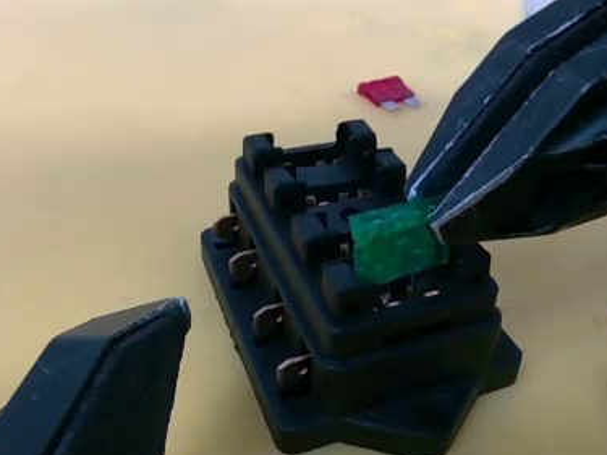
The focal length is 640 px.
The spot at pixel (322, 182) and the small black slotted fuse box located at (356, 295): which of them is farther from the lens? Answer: The spot at pixel (322, 182).
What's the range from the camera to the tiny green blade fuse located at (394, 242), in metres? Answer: Roughly 0.102 metres.
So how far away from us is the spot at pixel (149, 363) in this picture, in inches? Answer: Roughly 3.4 inches.
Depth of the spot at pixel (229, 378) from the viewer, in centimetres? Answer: Roughly 13.2 centimetres.
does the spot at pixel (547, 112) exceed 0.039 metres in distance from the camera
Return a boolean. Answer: True
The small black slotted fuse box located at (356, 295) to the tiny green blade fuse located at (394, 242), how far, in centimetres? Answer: Roughly 1.1 centimetres.
